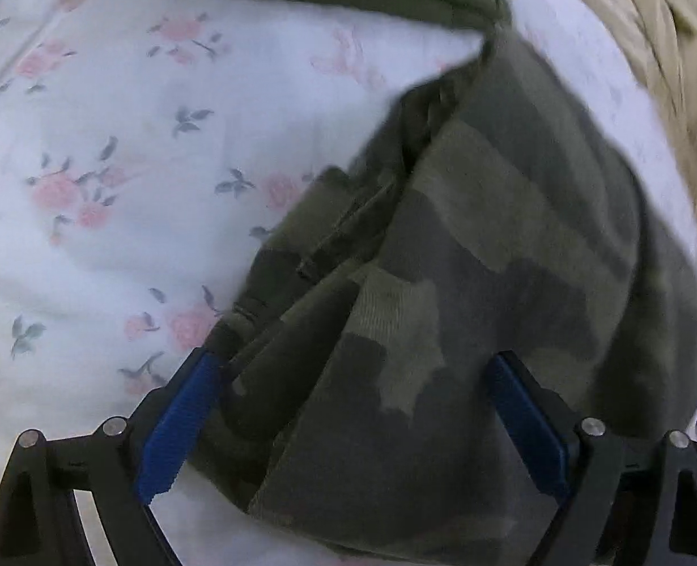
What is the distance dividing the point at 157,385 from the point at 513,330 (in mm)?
134

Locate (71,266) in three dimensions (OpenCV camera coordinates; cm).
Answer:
(-11.4, -0.4, 11.0)

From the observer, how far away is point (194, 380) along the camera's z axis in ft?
0.308

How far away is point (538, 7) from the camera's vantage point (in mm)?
283

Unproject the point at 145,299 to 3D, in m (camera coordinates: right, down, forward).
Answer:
(-0.080, 0.008, 0.122)

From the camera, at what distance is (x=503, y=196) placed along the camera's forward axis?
0.109 m

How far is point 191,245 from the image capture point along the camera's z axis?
0.133 m

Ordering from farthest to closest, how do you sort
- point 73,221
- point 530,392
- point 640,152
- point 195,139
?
1. point 640,152
2. point 195,139
3. point 73,221
4. point 530,392

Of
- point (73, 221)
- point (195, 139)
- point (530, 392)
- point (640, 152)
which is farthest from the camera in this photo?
point (640, 152)

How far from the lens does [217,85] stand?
0.148m

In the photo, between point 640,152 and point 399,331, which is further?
point 640,152

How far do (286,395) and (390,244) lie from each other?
0.059 m

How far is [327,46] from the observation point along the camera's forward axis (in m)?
0.176

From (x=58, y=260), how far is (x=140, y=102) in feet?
0.277

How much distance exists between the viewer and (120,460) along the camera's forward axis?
5.8cm

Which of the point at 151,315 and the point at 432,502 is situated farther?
the point at 151,315

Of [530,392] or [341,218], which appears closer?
[530,392]

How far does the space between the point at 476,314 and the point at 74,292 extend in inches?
6.00

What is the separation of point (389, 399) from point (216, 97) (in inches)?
6.10

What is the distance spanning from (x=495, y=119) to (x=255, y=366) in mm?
121

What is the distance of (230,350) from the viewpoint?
0.128 metres

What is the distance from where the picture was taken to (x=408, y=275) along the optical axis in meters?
0.100

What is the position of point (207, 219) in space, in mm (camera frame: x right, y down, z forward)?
(-59, -26, 137)
